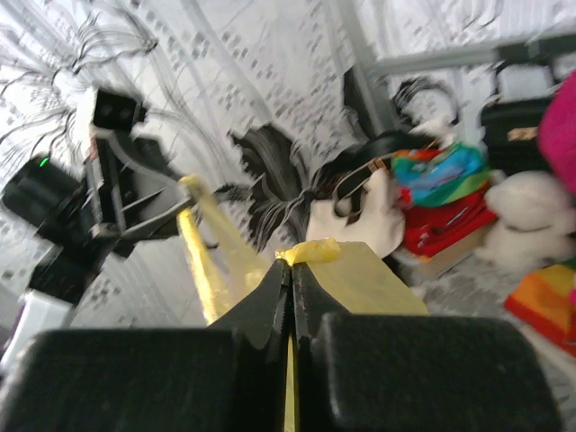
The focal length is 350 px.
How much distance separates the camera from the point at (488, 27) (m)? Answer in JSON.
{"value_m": 0.618}

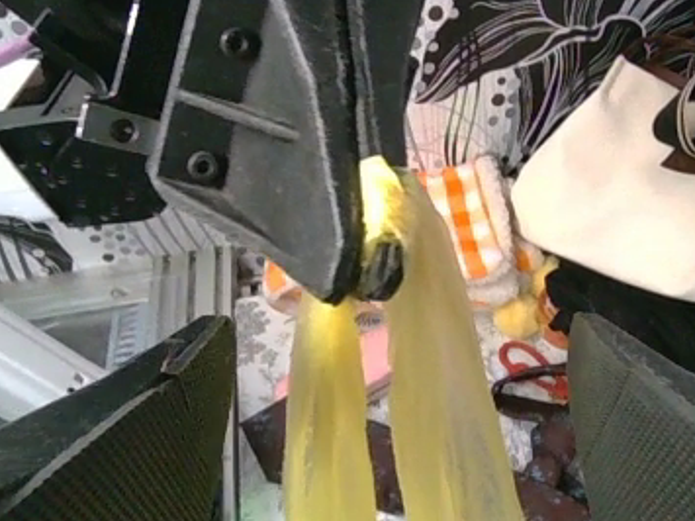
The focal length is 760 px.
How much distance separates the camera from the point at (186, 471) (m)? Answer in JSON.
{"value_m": 0.117}

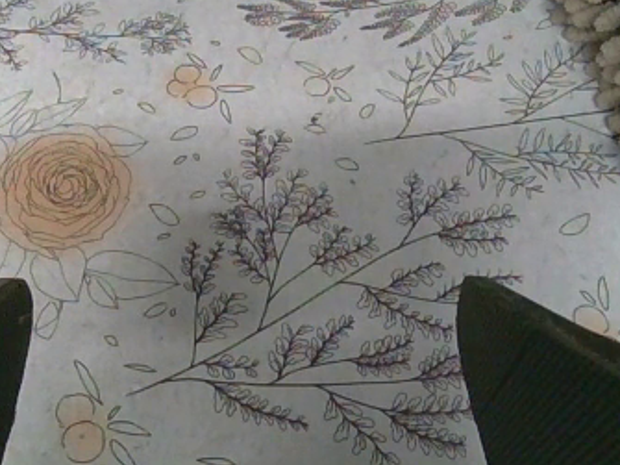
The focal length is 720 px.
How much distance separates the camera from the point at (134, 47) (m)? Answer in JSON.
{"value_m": 0.227}

